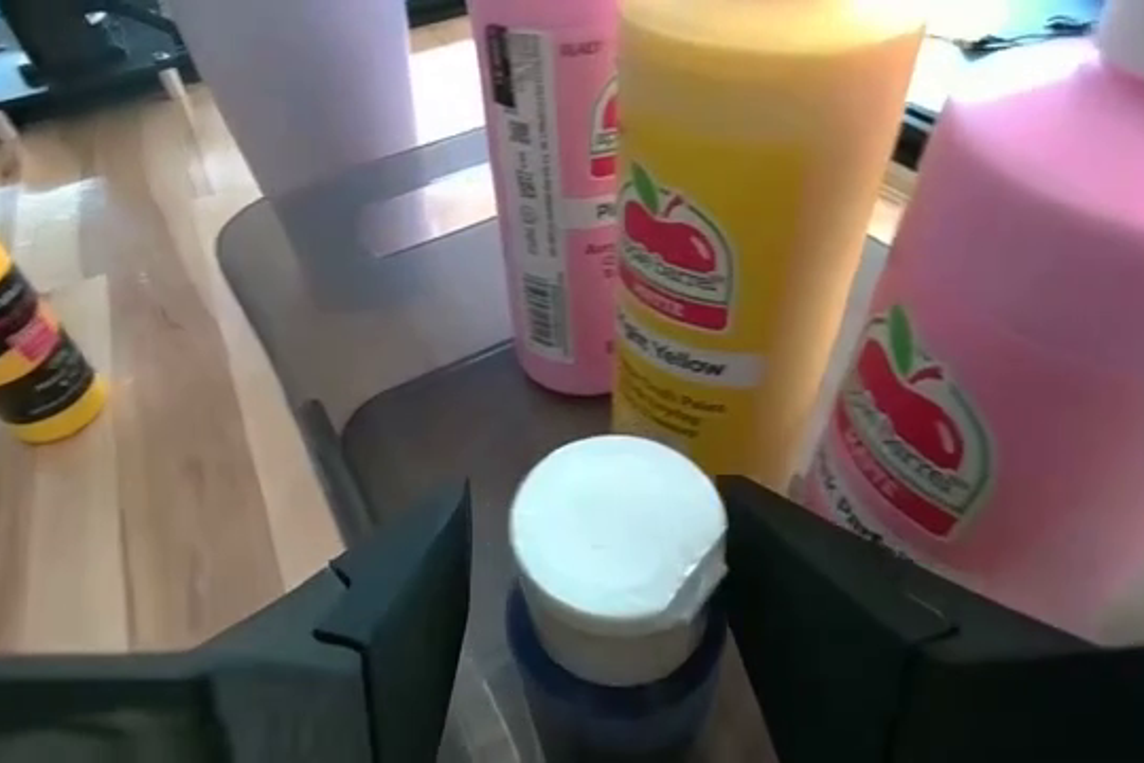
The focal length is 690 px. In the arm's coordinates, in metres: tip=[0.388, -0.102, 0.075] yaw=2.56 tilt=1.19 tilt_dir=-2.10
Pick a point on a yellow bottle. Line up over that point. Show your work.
Yellow bottle: pixel (761, 81)
Spot straight below the gripper: (603, 497)
Offset right in the picture ≈ 0.027 m
Offset up in the picture ≈ 0.031 m
Picture right, in the arm's axes = (cos(yaw), sin(yaw)) = (cos(2.56), sin(2.56)) = (-0.836, 0.549)
Picture up, in the arm's axes = (-sin(yaw), cos(yaw)) = (-0.549, -0.836)
Move = offset right × picture right + offset up × picture up = 0.027 × (-0.836, 0.549) + 0.031 × (-0.549, -0.836) = (-0.040, -0.011) m
Target = tip + move = (0.388, -0.102) + (-0.040, -0.011) = (0.348, -0.113) m
Distance to move = √((-0.040)² + (-0.011)²) = 0.041 m
Lined up before the move (within 0.02 m)? 0.041 ≥ 0.02, so no
